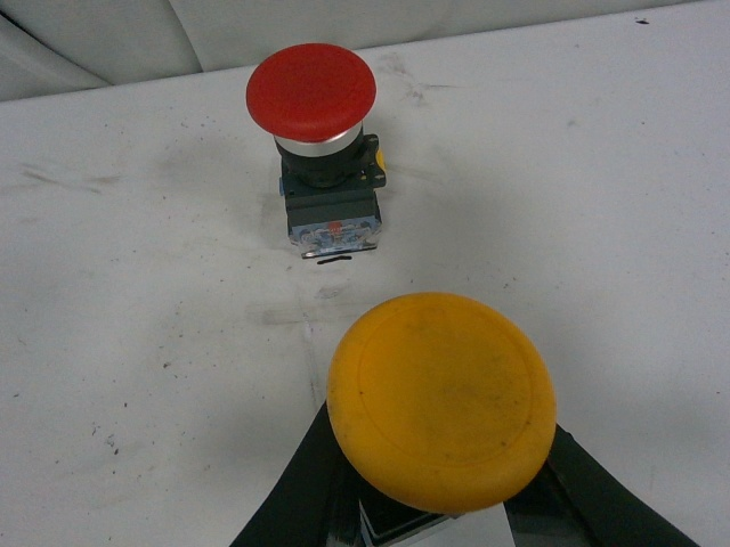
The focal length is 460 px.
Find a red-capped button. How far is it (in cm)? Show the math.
Position in the image: (310, 91)
Endpoints: (246, 92), (374, 92)
Span in the image = 374 - 246 = 128 px
Physical span ≈ 3.7 cm
Depth = focal length * physical span / span in the image = 460 * 3.7 / 128 = 13.3 cm
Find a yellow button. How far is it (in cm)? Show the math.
Position in the image: (441, 399)
Endpoints: (327, 403), (554, 403)
Span in the image = 554 - 327 = 227 px
Physical span ≈ 3.6 cm
Depth = focal length * physical span / span in the image = 460 * 3.6 / 227 = 7.3 cm
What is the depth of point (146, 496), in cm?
15.1
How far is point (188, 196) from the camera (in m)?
0.207
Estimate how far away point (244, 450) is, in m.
0.157
